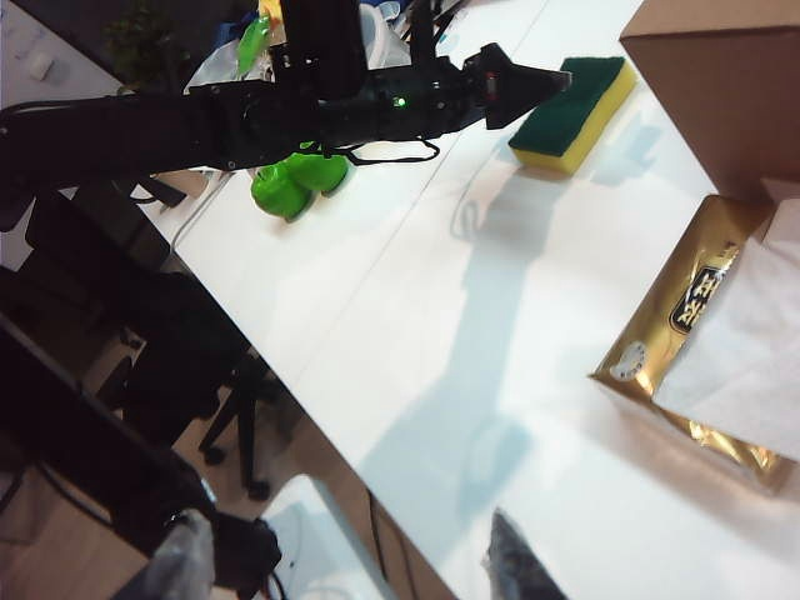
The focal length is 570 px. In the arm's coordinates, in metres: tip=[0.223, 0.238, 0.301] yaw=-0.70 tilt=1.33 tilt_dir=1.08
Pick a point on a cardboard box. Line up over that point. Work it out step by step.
Cardboard box: at (718, 59)
Spot straight below the gripper: below the image
Error right in the image: about 0.090 m
Error up in the image: about 0.209 m
Image right, in the arm's axes = (cos(yaw), sin(yaw)) = (cos(-0.70), sin(-0.70)) = (0.765, -0.644)
Image up, in the arm's axes = (-sin(yaw), cos(yaw)) = (0.644, 0.765)
Move = error right * image right + error up * image up = 0.090 * (0.765, -0.644) + 0.209 * (0.644, 0.765) = (0.203, 0.102) m
New position = tip + move = (0.223, 0.238) + (0.203, 0.102) = (0.426, 0.340) m
Distance to move = sqrt(0.203^2 + 0.102^2) = 0.227 m
Lined up already (within 0.02 m)? 0.227 >= 0.02, so no
